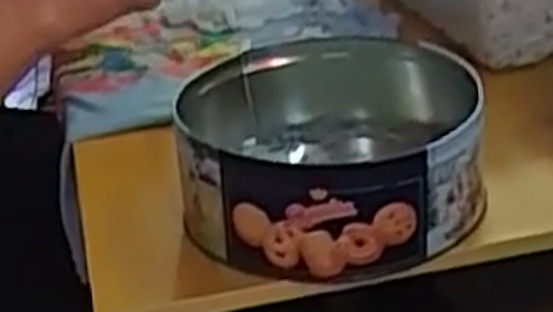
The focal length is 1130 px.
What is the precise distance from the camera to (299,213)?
2.074 ft

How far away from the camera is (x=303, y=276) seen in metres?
0.65

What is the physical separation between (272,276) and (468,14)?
449 mm

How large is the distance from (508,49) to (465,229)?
0.942 ft

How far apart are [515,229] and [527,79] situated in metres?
0.27

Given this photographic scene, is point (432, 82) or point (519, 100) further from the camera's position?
point (519, 100)

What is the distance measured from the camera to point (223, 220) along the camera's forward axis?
665 mm

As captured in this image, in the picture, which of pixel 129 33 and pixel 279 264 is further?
pixel 129 33

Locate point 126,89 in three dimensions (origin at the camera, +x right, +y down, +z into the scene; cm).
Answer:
(-12.7, -5.6, 95.9)

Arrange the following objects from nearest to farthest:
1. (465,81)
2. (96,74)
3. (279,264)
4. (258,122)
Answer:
(279,264) < (465,81) < (258,122) < (96,74)

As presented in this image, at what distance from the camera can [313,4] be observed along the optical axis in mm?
1142

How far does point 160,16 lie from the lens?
1.12 metres

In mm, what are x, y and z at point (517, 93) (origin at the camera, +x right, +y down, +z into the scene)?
(193, -50, 907)

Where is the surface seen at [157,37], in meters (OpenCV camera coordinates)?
(-0.114, -0.113, 1.087)

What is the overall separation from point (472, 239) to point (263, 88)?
0.706ft

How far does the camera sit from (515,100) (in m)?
0.90

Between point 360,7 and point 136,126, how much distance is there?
30.7cm

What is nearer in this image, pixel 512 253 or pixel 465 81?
pixel 512 253

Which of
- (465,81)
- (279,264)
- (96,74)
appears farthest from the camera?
(96,74)

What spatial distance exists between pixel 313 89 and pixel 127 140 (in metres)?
0.16

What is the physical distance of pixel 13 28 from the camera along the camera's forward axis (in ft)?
2.78

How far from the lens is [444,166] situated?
63.6 centimetres

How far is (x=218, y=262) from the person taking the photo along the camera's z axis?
675mm
